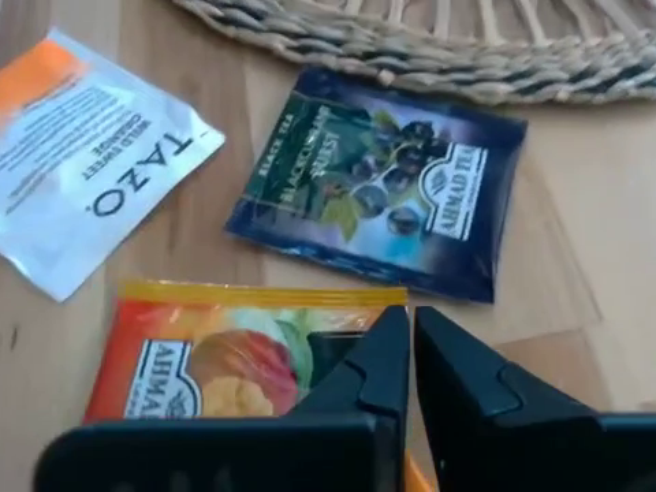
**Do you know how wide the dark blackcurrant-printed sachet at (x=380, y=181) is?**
The dark blackcurrant-printed sachet at (x=380, y=181): about 7.5 cm.

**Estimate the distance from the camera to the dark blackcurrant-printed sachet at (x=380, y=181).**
Close to 13.1 cm.

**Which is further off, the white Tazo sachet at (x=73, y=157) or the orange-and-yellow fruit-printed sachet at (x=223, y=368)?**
The farther one is the white Tazo sachet.

